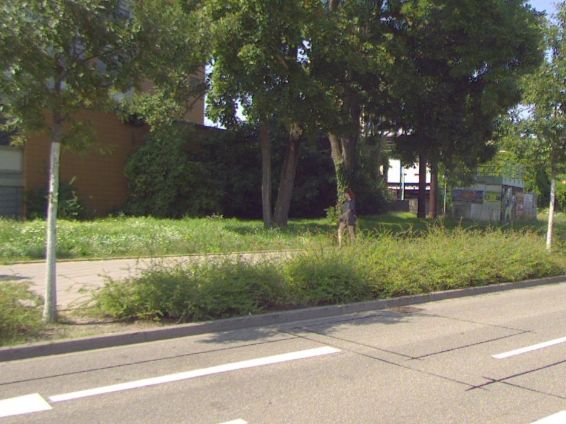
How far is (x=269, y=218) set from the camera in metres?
20.5

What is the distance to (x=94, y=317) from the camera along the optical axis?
7827 mm

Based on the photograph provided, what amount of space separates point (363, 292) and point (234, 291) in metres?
2.50

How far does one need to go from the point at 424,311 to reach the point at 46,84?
19.0 feet

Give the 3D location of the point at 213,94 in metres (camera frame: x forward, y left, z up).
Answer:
(18.08, 1.99, 3.35)

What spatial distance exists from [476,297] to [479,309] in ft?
4.34

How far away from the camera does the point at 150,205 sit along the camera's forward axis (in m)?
27.1

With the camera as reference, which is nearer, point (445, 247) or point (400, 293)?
point (400, 293)

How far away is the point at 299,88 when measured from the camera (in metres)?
16.0

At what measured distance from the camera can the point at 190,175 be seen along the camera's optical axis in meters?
26.8

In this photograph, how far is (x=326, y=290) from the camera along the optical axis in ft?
29.6

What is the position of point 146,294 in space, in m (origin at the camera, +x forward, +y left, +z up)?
(7.76, 1.69, -1.00)

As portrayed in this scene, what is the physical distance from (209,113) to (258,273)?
33.8ft

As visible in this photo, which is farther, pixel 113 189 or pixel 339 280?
pixel 113 189

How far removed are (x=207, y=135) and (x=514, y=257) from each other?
2095cm

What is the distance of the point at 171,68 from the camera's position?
24.9 ft

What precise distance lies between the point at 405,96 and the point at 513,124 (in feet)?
14.2

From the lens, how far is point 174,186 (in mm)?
26821

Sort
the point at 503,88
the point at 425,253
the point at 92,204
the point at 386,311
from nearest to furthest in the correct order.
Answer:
the point at 386,311 → the point at 425,253 → the point at 503,88 → the point at 92,204

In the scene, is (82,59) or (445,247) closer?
(82,59)

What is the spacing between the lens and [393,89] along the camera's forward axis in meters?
17.0

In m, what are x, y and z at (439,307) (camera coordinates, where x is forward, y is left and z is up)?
(9.23, -2.46, -1.44)

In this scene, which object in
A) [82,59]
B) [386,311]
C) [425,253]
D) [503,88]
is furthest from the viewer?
[503,88]
